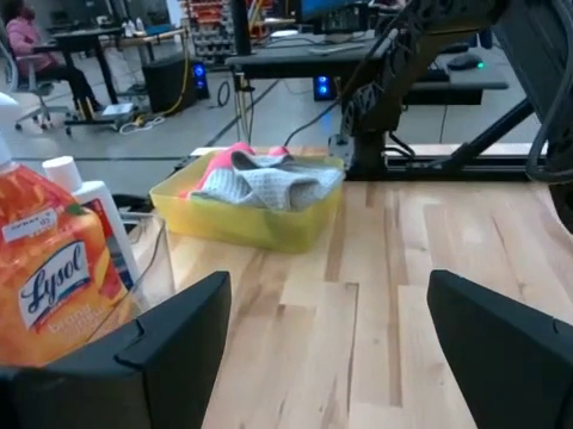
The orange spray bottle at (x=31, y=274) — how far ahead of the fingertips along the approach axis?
17.0 centimetres
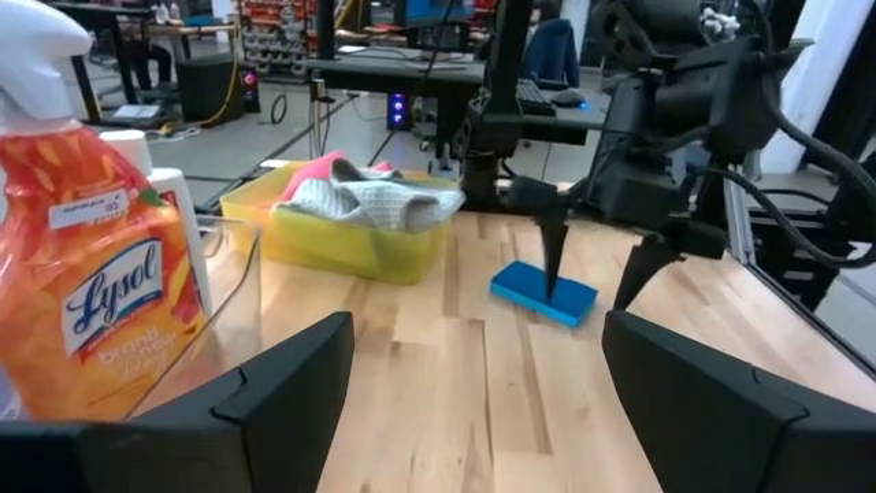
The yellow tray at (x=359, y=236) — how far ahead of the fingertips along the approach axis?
35.9 centimetres
